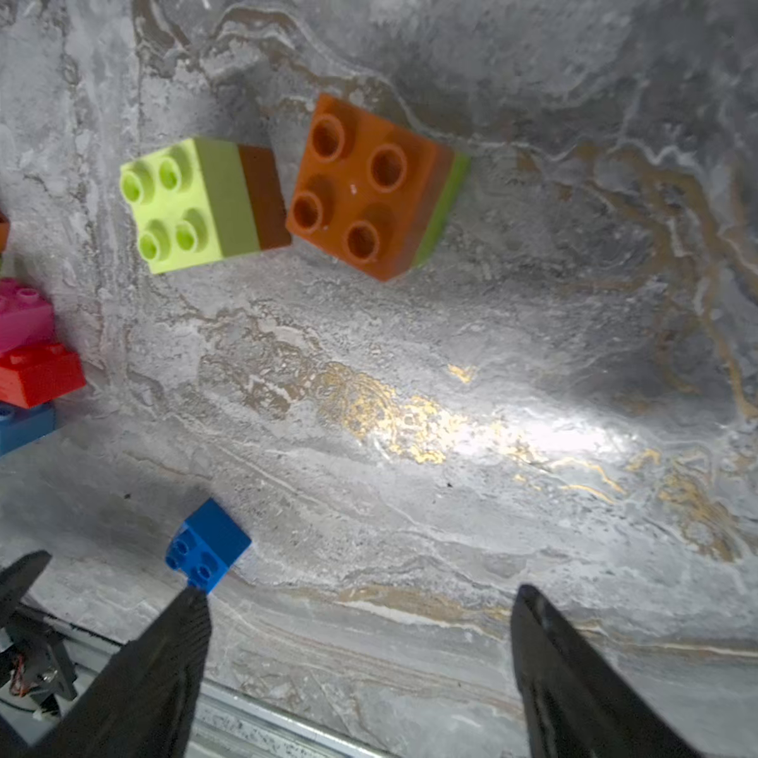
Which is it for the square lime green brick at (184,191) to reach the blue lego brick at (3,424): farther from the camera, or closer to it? Farther
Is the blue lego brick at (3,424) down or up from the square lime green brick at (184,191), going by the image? Down
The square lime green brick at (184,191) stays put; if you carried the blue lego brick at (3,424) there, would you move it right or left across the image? Right
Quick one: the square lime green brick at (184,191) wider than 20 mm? Yep
